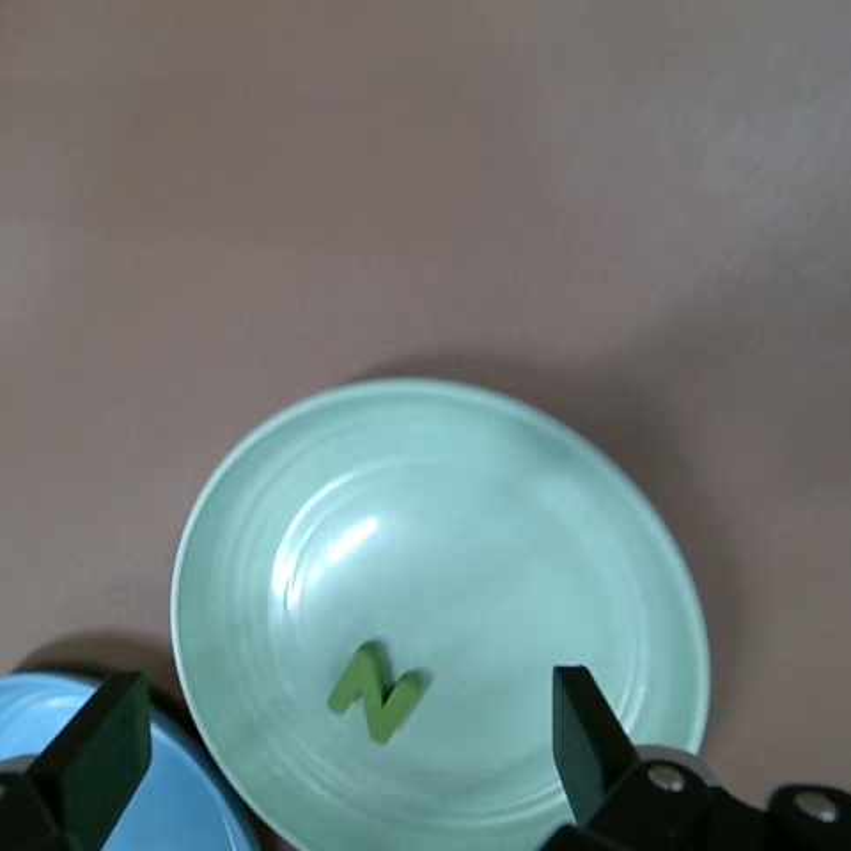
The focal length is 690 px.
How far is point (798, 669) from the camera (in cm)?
23.6
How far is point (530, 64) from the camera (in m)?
0.234
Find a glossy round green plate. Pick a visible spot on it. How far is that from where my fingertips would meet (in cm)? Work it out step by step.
Where the fingertips would meet: at (353, 678), depth: about 16.4 cm
Glossy round green plate: at (538, 481), depth: about 24.3 cm
Ahead = object depth - fingertip depth = 24.3 - 16.4 = 7.9 cm
Right of the fingertips: about 6.0 cm
Down from the fingertips: about -4.1 cm
Total distance = sqrt(ahead^2 + right^2 + down^2) = sqrt(7.9^2 + 6.0^2 + (-4.1)^2) = 10.7 cm
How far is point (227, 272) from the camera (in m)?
0.277
